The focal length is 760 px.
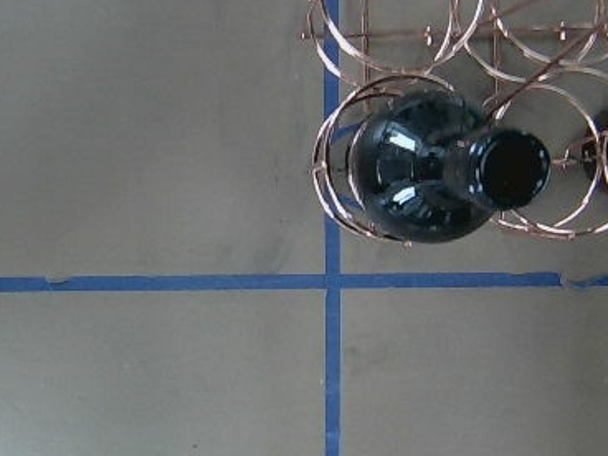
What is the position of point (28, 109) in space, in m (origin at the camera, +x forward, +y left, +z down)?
(0.490, 0.179, -0.077)

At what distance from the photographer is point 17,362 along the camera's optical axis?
493mm

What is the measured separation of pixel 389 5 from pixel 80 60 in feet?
0.673

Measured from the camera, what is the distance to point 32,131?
1.609 feet

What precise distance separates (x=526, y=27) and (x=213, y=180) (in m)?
0.230

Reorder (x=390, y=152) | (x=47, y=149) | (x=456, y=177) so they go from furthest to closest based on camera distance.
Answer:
(x=47, y=149) > (x=390, y=152) > (x=456, y=177)

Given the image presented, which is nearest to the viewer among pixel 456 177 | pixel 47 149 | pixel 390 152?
pixel 456 177

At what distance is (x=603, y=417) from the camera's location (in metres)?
0.525

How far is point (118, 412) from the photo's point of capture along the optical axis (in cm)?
49.9

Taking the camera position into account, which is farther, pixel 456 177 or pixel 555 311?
pixel 555 311

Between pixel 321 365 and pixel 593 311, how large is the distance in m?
0.187

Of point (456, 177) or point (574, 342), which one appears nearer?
point (456, 177)

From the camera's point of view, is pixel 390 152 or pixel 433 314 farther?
pixel 433 314

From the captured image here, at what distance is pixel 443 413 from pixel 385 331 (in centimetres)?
6.8

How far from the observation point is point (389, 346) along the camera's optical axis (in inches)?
20.18

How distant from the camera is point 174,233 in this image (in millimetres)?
499

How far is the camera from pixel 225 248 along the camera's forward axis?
50.2 centimetres

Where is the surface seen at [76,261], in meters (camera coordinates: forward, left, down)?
(0.495, 0.149, 0.022)

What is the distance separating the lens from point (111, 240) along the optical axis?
0.496m

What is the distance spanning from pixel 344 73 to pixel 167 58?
116 millimetres

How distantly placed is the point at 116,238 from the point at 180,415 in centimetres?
12.5

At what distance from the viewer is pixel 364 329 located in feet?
1.677

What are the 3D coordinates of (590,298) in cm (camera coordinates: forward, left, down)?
(52.3, -19.2, 4.7)
